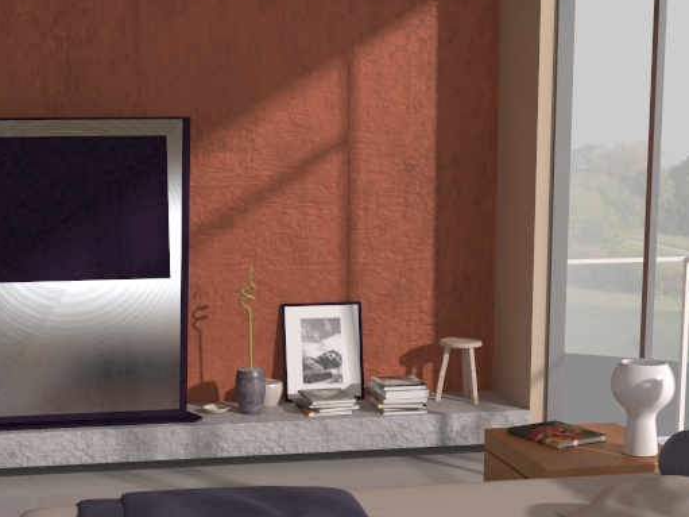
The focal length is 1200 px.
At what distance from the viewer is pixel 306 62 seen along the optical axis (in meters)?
6.68

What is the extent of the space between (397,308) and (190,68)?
178cm

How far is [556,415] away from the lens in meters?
6.55

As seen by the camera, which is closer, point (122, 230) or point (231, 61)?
point (122, 230)

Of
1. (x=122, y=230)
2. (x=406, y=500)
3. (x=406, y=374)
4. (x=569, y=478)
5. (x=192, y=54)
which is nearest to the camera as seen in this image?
(x=406, y=500)

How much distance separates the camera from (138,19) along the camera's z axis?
21.2 feet

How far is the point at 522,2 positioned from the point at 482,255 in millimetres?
1421

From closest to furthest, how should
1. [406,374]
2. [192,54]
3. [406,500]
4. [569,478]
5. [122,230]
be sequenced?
[406,500] < [569,478] < [122,230] < [192,54] < [406,374]

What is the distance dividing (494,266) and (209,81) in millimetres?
1951

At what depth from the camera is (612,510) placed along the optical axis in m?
3.37

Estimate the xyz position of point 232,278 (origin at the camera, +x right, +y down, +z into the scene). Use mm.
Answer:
(-628, 113, 6689)

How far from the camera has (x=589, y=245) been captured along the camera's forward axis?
23.6 meters

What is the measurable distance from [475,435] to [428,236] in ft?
3.90

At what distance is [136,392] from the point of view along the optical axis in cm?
614

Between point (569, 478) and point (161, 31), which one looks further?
point (161, 31)

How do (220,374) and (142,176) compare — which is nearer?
(142,176)

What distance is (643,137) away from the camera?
75.4 ft

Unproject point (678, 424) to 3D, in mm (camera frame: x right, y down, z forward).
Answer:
(1853, 926, 6751)

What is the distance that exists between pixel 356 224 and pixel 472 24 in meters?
1.28

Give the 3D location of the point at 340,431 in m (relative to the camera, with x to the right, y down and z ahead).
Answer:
(-0.02, 0.91, 6.31)

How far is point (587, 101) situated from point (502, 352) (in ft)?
56.5

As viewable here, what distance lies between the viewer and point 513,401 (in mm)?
6766

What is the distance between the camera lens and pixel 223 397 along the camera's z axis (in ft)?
22.1
